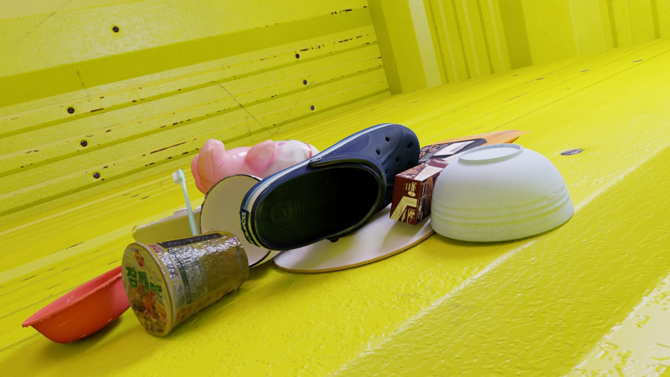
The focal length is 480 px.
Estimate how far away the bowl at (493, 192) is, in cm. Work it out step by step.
Edge pixels: (431, 200), (572, 200)
True size ~ 15.4 cm
Size in pixels = 572 - 431 = 141 px
Distance = focal length * true size / size in pixels = 480 * 15.4 / 141 = 52.4 cm
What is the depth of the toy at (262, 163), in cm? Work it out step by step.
Edge pixels: (195, 182), (318, 149)
True size ~ 19.5 cm
Size in pixels = sqrt((318 - 195)**2 + (182 - 149)**2) = 127 px
Distance = focal length * true size / size in pixels = 480 * 19.5 / 127 = 73.7 cm
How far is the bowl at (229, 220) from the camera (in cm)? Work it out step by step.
Edge pixels: (249, 174), (249, 267)
True size ~ 11.6 cm
Size in pixels = 267 - 174 = 93 px
Distance = focal length * true size / size in pixels = 480 * 11.6 / 93 = 59.9 cm
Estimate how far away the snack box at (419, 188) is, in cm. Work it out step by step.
Edge pixels: (436, 158), (411, 224)
True size ~ 8.7 cm
Size in pixels = sqrt((436 - 411)**2 + (224 - 158)**2) = 71 px
Distance = focal length * true size / size in pixels = 480 * 8.7 / 71 = 58.8 cm
